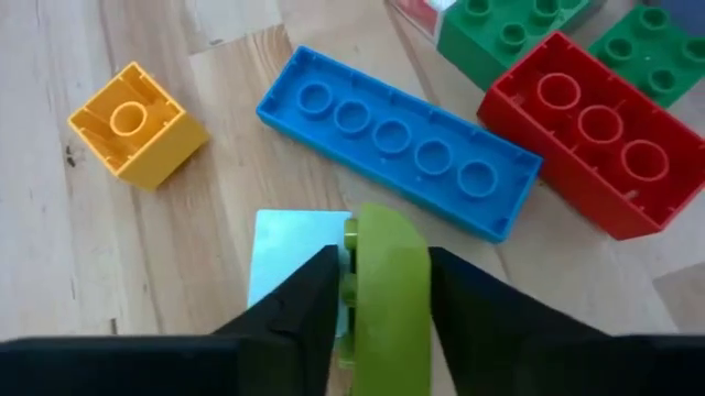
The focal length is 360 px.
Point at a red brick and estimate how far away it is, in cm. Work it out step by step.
Position in the image: (596, 131)
Opposite edges: (503, 73), (683, 207)
Size in pixels = √((683 − 503)² + (207 − 73)²) = 224 px
Physical size ≈ 6.4 cm
Distance = focal length × physical size / size in pixels = 360 × 6.4 / 224 = 10.3 cm
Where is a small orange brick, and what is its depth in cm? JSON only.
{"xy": [139, 121], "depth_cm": 13.0}
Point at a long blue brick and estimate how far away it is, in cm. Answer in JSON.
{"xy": [398, 143], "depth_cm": 12.5}
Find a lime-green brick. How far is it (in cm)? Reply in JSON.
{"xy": [384, 297], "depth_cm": 8.7}
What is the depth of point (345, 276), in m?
0.097
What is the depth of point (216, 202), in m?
0.137
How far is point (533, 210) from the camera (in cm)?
12.6
